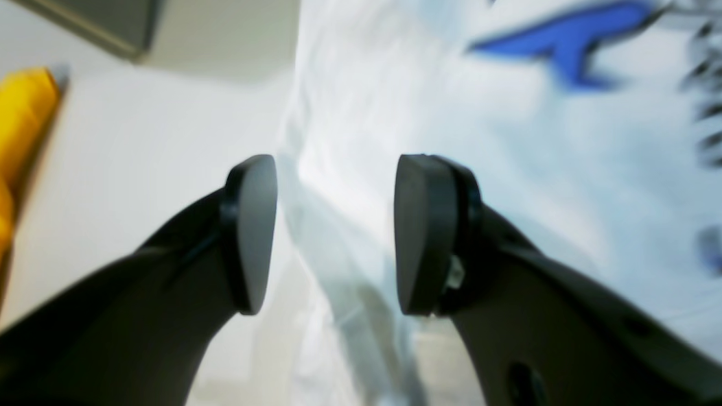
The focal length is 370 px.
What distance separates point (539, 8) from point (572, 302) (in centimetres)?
15.6

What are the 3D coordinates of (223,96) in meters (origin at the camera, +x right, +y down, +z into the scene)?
(-0.087, -0.067, 0.232)

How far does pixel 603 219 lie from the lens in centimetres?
14.4

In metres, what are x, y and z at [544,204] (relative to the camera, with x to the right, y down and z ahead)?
(0.074, 0.001, 0.152)

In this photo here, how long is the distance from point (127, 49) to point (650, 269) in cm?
32.0

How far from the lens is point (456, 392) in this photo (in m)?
0.156

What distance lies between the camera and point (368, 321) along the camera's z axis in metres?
0.176

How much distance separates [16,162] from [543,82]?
0.390 meters

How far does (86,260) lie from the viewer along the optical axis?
256mm

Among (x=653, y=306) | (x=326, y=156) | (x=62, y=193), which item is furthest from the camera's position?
(x=62, y=193)

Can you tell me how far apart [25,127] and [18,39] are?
113 millimetres

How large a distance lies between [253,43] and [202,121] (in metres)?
0.059

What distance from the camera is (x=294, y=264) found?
19.7 cm

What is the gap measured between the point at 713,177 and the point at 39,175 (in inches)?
16.39

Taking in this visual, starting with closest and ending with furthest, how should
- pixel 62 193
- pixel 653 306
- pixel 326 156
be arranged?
pixel 653 306 < pixel 326 156 < pixel 62 193

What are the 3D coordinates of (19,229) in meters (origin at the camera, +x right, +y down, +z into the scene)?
(-0.277, 0.021, 0.292)

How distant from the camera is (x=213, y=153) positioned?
0.228m

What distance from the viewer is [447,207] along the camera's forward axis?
0.084 metres

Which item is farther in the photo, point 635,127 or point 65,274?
point 65,274

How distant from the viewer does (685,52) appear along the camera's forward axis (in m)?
0.145

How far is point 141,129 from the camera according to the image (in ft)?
0.834
